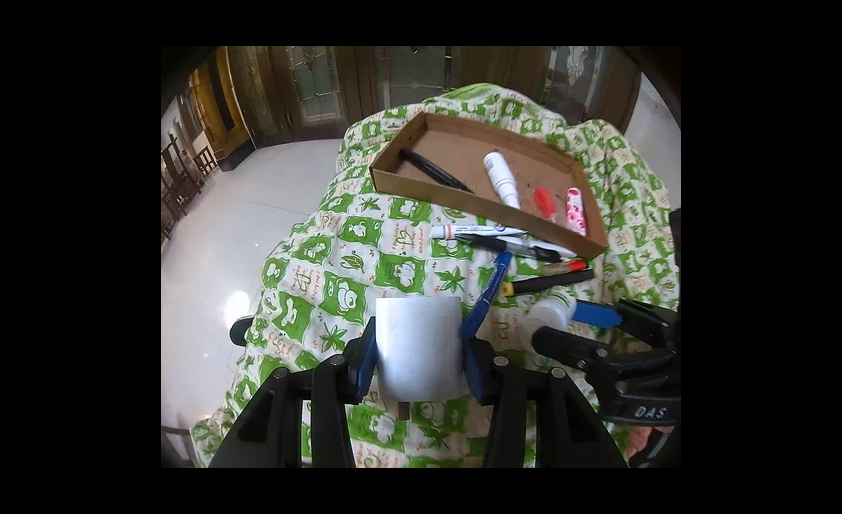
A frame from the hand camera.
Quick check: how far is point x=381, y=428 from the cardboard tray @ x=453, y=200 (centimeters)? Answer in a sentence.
A straight line from point x=381, y=428 to the cardboard tray @ x=453, y=200 would be 22.1 centimeters long.

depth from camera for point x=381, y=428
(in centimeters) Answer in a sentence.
Point x=381, y=428 is at a depth of 11.0 centimeters.

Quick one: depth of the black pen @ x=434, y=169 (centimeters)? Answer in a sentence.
The black pen @ x=434, y=169 has a depth from the camera of 23.0 centimeters.

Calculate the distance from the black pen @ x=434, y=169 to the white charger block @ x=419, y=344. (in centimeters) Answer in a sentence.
The actual distance between the black pen @ x=434, y=169 and the white charger block @ x=419, y=344 is close to 21.3 centimeters.

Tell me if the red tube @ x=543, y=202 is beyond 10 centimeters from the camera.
yes

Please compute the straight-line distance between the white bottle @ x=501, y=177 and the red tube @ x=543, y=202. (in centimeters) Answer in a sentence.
Taking depth into account, the white bottle @ x=501, y=177 and the red tube @ x=543, y=202 are 6.6 centimeters apart.

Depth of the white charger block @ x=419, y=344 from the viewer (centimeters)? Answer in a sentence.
The camera sees the white charger block @ x=419, y=344 at a depth of 9.5 centimeters.

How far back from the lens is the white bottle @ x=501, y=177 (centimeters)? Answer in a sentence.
The estimated depth of the white bottle @ x=501, y=177 from the camera is 20.7 centimeters.

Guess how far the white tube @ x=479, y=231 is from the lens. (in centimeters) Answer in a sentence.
The white tube @ x=479, y=231 is at a depth of 19.1 centimeters.

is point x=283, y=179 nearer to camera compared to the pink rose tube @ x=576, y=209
no

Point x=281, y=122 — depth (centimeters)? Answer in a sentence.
The distance between the camera and point x=281, y=122 comes out to 113.2 centimeters.

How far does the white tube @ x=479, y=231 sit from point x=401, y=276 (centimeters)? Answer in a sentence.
The Euclidean distance from point x=401, y=276 to the white tube @ x=479, y=231 measures 9.0 centimeters.

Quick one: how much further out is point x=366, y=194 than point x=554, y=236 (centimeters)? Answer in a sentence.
Compared with point x=554, y=236, point x=366, y=194 is farther from the lens by 3.8 centimeters.

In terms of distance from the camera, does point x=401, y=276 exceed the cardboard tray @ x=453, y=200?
no

